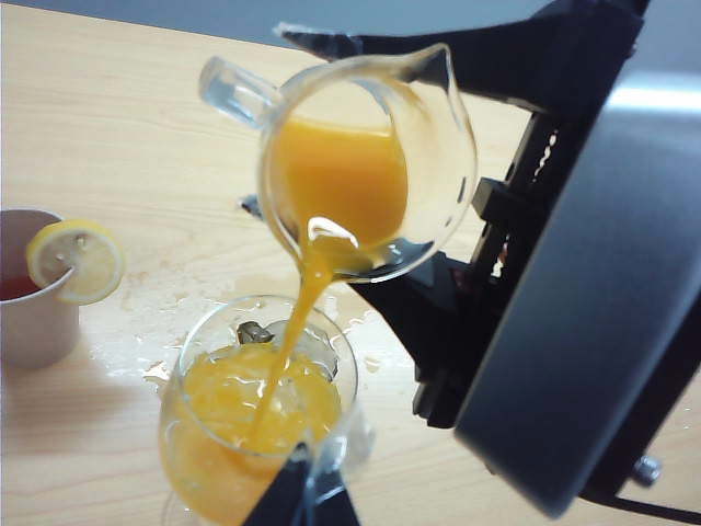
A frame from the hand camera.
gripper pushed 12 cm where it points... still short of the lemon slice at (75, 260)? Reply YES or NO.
YES
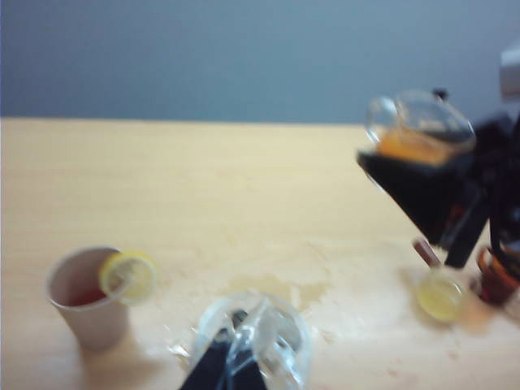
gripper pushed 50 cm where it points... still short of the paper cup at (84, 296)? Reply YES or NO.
NO
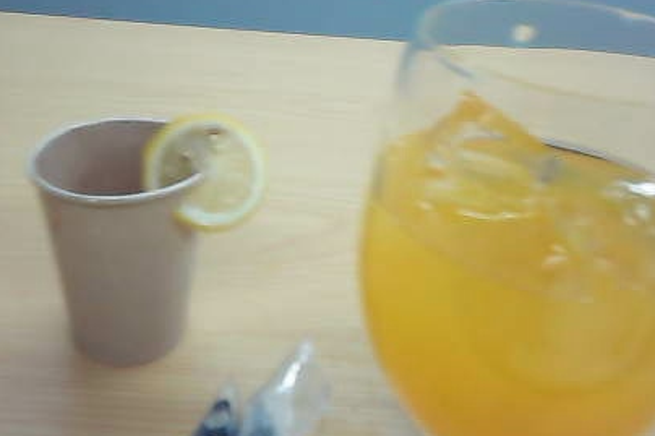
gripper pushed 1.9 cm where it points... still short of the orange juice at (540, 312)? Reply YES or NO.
YES
